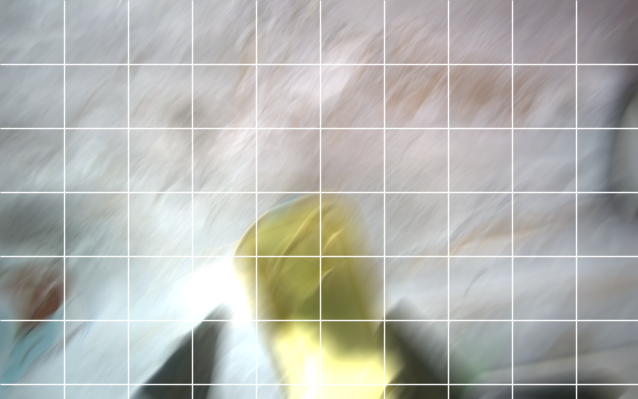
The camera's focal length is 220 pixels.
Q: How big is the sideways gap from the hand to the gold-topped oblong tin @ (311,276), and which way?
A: Right 5mm.
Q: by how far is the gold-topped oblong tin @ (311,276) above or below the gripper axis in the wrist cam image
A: Up 8mm.
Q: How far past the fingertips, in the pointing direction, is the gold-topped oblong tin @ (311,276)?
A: 16mm.
